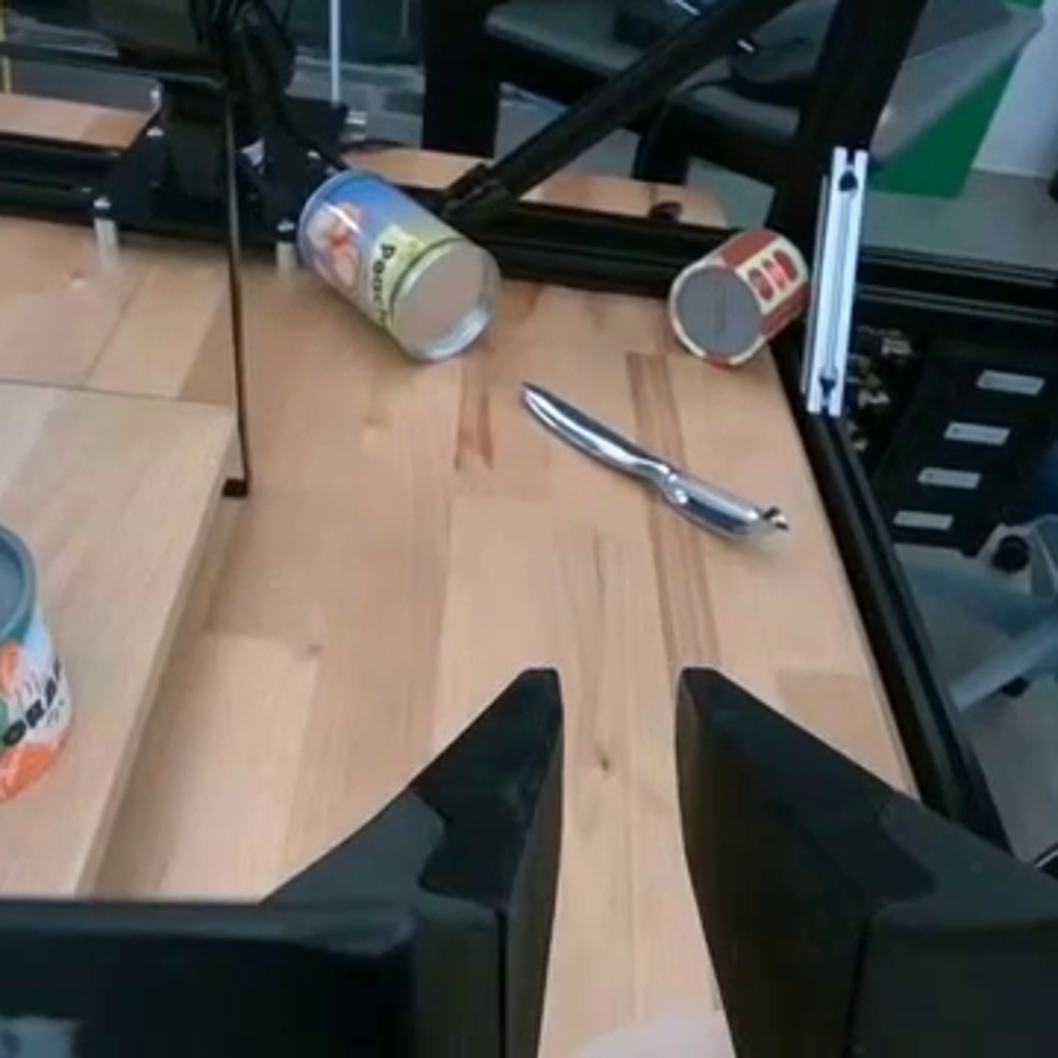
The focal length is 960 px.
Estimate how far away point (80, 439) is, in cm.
37.5
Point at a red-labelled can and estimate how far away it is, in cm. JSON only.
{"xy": [742, 289], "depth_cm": 53.5}
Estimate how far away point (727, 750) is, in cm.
8.4
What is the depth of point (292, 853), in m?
0.314
